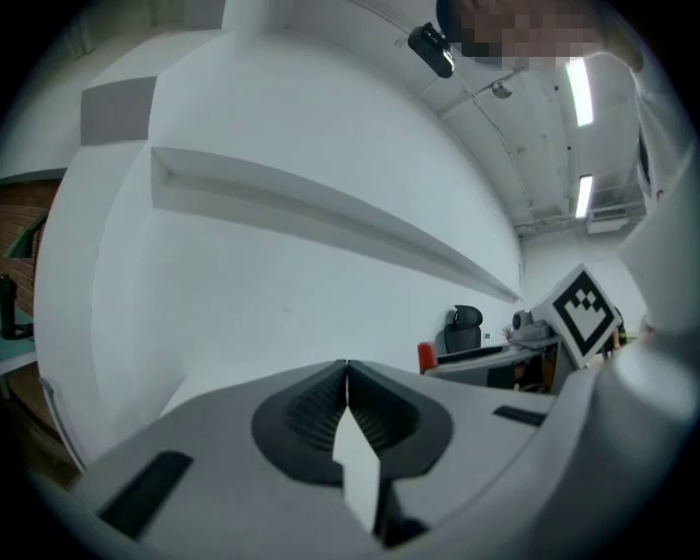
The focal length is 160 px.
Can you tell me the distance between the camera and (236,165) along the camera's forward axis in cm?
40.4

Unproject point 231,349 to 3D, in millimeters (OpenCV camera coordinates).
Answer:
(-403, 236, 462)

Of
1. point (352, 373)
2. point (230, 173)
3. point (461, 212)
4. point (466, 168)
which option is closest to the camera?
point (352, 373)

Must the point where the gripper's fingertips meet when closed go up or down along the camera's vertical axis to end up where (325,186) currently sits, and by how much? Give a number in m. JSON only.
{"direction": "up", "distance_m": 0.375}

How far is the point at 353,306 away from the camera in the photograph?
71.8cm

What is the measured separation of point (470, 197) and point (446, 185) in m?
0.510

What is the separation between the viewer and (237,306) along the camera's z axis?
48.9cm

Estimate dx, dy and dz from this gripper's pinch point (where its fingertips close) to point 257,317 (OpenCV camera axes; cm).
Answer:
(-33.0, 7.8, 41.0)

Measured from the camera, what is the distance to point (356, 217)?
728 millimetres

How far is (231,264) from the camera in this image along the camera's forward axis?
48.9 cm

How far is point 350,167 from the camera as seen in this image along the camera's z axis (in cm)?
57.3

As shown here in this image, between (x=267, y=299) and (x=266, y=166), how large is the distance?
1.442ft

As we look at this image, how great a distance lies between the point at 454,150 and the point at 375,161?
1.362 m

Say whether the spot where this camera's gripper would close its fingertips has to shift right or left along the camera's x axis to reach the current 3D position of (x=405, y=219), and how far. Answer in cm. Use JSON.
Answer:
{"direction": "right", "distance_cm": 23.7}

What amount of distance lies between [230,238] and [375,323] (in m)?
0.701

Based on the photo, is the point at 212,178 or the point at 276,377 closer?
the point at 276,377

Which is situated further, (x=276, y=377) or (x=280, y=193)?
(x=280, y=193)

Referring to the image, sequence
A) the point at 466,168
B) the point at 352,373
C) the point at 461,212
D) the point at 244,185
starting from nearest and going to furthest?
the point at 352,373 → the point at 244,185 → the point at 461,212 → the point at 466,168

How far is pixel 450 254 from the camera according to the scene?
101.9 centimetres

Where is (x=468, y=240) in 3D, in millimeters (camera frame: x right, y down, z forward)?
(882, -298, 1065)

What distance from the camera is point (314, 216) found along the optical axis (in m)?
0.656

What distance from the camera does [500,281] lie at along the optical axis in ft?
5.139

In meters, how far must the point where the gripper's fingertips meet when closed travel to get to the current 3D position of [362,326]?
0.645

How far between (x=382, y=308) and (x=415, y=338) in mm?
327

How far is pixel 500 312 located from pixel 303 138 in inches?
121.39

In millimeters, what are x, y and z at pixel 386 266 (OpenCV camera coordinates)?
(184, -69, 833)

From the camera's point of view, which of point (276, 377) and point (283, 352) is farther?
point (283, 352)
